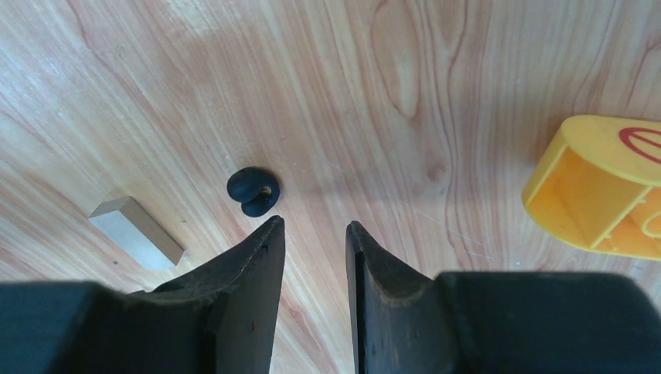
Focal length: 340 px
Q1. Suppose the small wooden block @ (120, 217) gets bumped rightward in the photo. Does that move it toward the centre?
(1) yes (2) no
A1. (1)

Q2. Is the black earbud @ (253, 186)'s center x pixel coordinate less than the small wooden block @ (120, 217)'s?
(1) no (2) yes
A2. (1)

